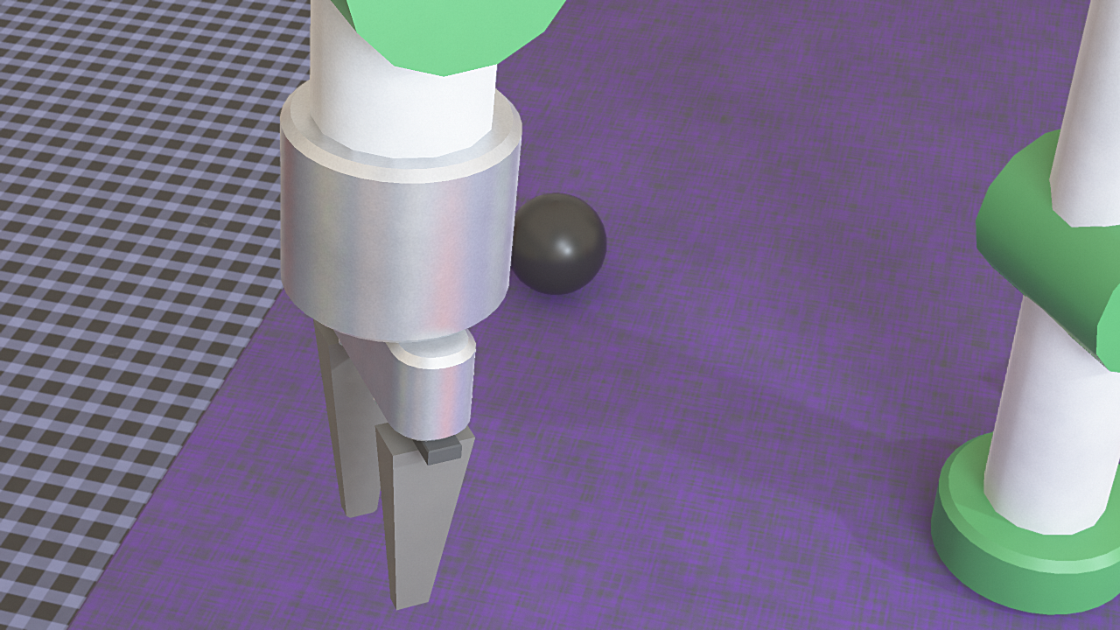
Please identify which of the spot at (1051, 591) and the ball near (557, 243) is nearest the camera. The spot at (1051, 591)
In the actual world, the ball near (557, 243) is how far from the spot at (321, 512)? Approx. 201 millimeters
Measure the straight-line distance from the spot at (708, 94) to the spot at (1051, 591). Approx. 470 millimeters
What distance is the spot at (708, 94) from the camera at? Approx. 1180 millimeters
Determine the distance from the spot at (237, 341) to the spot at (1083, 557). Approx. 1473 millimeters
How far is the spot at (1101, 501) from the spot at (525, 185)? Approx. 418 millimeters
